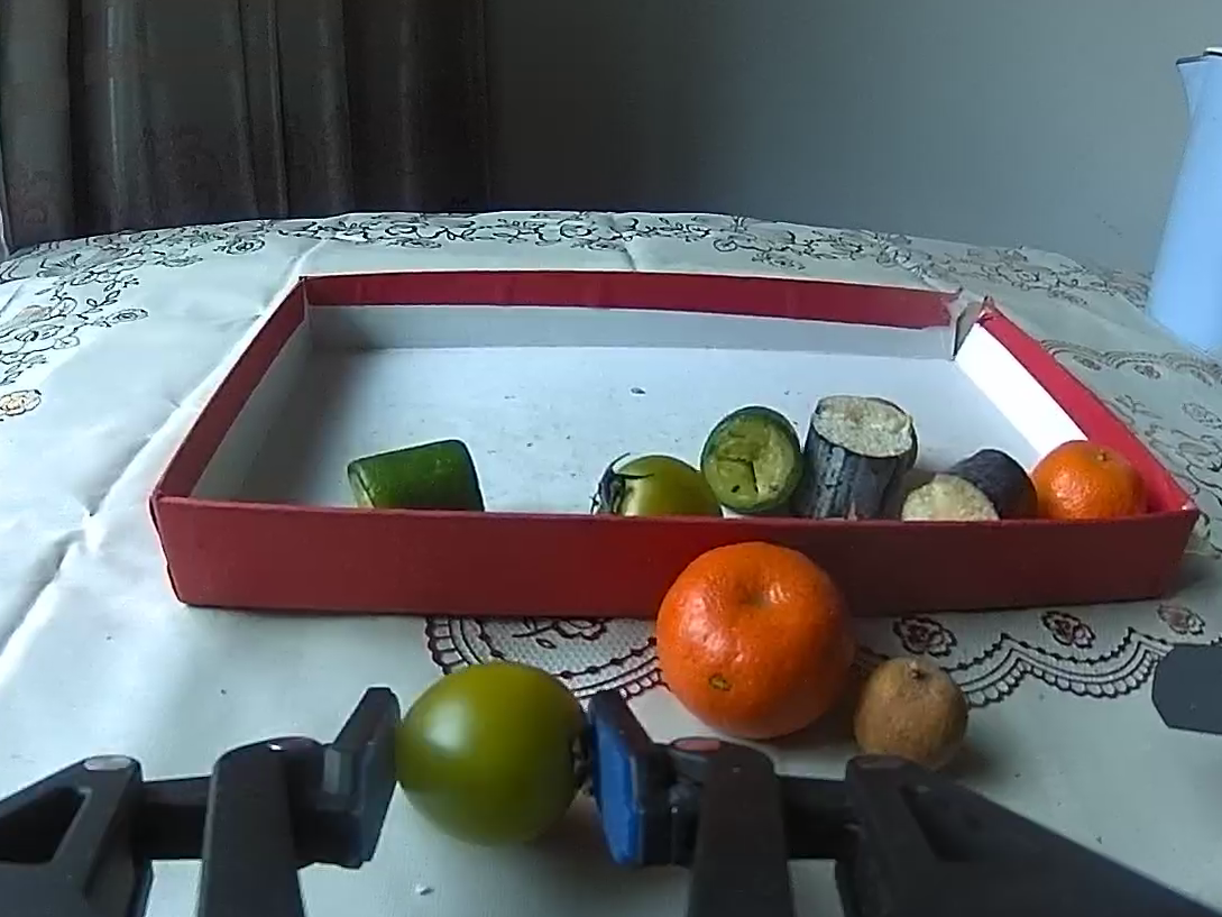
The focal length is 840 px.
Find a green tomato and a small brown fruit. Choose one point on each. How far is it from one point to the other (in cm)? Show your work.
Green tomato: pixel (486, 748), depth ≈ 12.9 cm
Small brown fruit: pixel (910, 707), depth ≈ 15.5 cm
Gap in the image plane ≈ 8.8 cm
Depth gap = 15.5 − 12.9 = 2.6 cm
Distance = √(gap in the image plane² + depth gap²) = √(8.8² + 2.6²) = 9.2 cm
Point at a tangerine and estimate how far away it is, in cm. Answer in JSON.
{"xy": [754, 626], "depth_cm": 16.6}
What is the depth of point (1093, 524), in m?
0.191
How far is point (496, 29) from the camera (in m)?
1.163
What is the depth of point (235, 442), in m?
0.258
